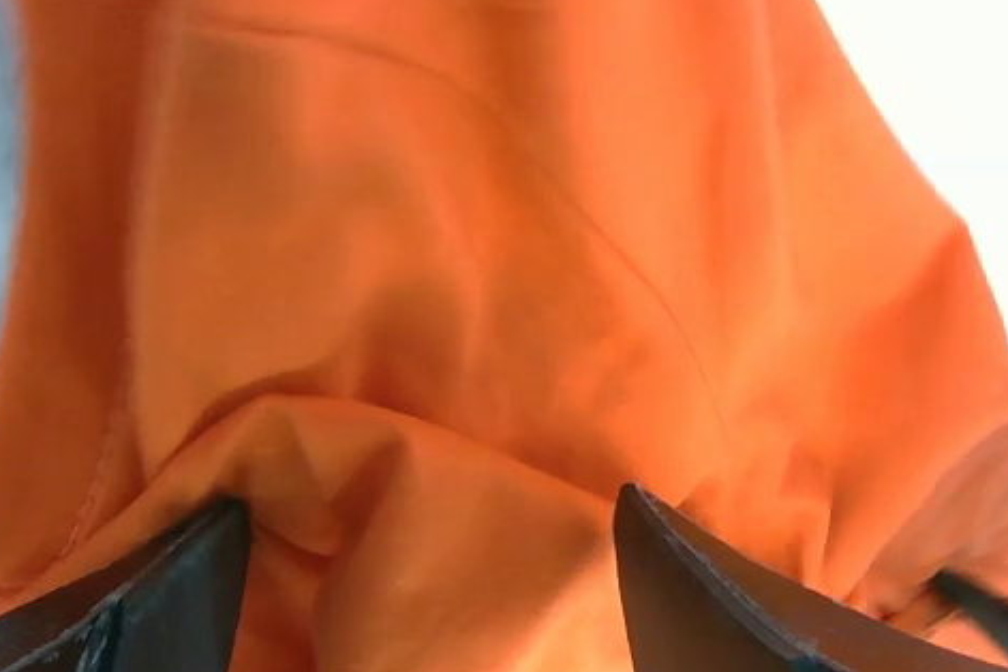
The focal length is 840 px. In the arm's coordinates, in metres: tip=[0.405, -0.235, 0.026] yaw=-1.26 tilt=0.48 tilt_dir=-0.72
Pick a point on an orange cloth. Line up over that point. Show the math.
Orange cloth: at (452, 215)
Where the gripper would land: (424, 515)
Offset right in the image ≈ 0.008 m
Offset up in the image ≈ 0.052 m
Image right, in the arm's axes = (cos(yaw), sin(yaw)) = (cos(-1.26), sin(-1.26)) = (0.306, -0.952)
Image up, in the arm's axes = (-sin(yaw), cos(yaw)) = (0.952, 0.306)
Move = offset right * image right + offset up * image up = 0.008 * (0.306, -0.952) + 0.052 * (0.952, 0.306) = (0.052, 0.008) m
New position = tip + move = (0.405, -0.235) + (0.052, 0.008) = (0.457, -0.227) m
Distance to move = sqrt(0.052^2 + 0.008^2) = 0.053 m
Lined up before moving (within 0.02 m)? 0.053 >= 0.02, so no
